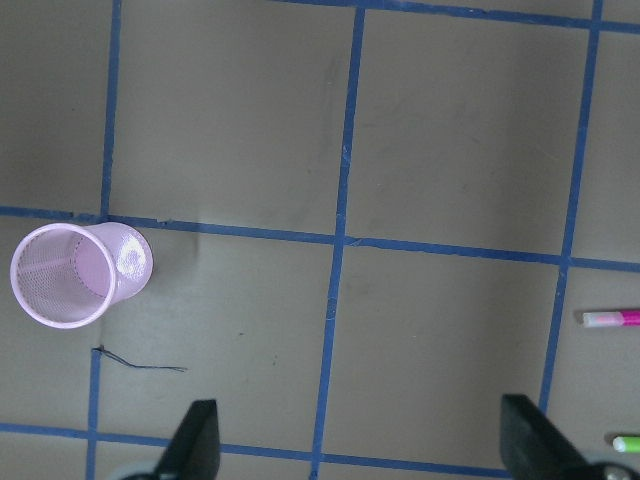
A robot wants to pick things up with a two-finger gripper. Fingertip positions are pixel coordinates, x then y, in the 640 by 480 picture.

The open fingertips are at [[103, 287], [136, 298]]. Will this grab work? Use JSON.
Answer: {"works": true}

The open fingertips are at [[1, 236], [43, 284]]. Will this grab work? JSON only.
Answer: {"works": false, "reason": "finger_hits_object"}

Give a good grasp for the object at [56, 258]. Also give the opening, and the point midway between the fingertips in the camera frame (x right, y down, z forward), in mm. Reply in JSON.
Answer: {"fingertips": [[92, 215], [121, 312]], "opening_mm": 90, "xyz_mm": [-191, 21, 415]}

